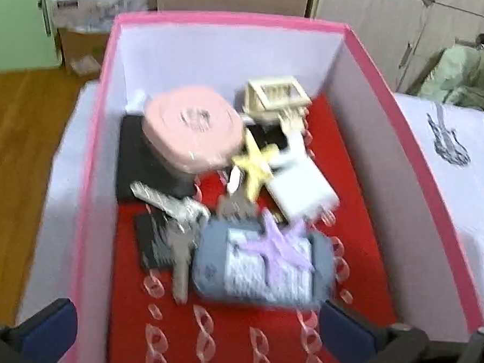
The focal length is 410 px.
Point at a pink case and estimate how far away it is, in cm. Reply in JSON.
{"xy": [195, 130], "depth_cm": 30.8}
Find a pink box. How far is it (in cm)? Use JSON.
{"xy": [156, 53], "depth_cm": 34.1}
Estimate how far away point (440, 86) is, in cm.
111.4
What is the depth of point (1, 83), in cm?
154.3
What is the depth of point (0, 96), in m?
1.495
